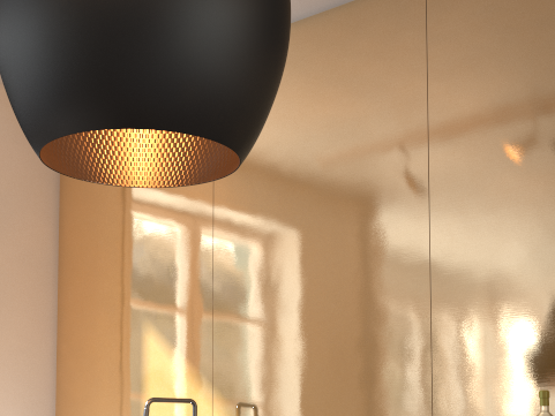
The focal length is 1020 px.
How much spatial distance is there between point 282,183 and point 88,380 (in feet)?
4.62

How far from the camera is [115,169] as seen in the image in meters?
1.57

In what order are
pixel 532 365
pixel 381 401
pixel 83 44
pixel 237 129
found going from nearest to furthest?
pixel 83 44, pixel 237 129, pixel 532 365, pixel 381 401

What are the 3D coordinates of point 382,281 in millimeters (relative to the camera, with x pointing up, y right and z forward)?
(-273, 389, 3790)

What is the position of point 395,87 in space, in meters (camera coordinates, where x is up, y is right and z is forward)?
(0.44, 0.44, 3.93)

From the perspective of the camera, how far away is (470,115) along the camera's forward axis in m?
3.69

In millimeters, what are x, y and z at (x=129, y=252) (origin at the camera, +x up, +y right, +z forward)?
(-208, -682, 4736)

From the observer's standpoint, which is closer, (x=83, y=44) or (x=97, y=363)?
(x=83, y=44)

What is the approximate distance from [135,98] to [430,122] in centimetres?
262

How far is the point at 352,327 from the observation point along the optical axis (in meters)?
3.84

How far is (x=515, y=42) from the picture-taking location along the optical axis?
3633 millimetres

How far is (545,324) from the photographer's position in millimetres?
3338

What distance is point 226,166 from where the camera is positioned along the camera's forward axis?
1.52 meters

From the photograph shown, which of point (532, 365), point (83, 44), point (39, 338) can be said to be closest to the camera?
point (83, 44)

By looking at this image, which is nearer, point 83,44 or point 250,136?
point 83,44

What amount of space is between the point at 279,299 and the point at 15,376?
1.47m

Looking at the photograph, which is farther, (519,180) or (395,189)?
(395,189)

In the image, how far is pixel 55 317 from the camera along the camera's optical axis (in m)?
5.00

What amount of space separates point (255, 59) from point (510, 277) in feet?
7.54

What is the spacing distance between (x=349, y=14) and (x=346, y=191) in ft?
2.31

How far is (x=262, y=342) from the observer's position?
4.11 metres

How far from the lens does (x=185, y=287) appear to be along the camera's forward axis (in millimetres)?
4460

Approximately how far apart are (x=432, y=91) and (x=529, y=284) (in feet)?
2.72
